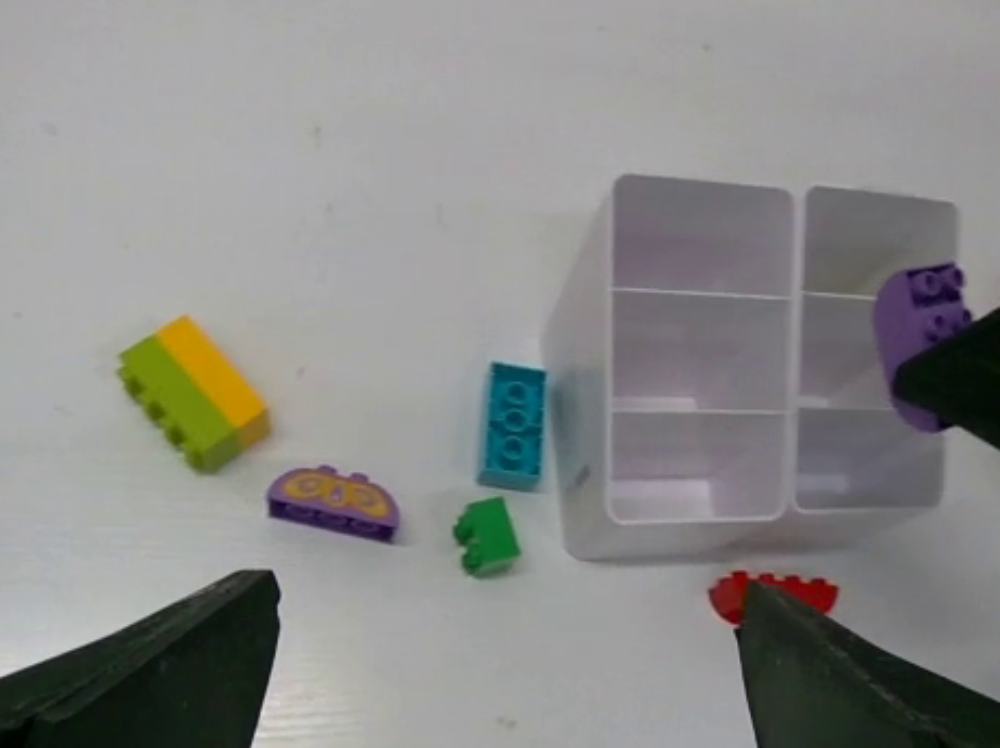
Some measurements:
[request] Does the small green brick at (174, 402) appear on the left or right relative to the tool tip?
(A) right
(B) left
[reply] B
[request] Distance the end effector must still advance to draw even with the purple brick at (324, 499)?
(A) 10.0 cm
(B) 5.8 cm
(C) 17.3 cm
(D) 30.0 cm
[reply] C
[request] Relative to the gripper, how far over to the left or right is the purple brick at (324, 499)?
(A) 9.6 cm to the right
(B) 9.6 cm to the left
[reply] B
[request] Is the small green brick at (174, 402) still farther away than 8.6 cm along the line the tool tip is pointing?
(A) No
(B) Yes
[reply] B
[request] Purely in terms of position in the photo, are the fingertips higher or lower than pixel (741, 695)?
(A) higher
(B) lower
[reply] A
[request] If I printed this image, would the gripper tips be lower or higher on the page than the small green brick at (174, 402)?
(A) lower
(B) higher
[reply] A
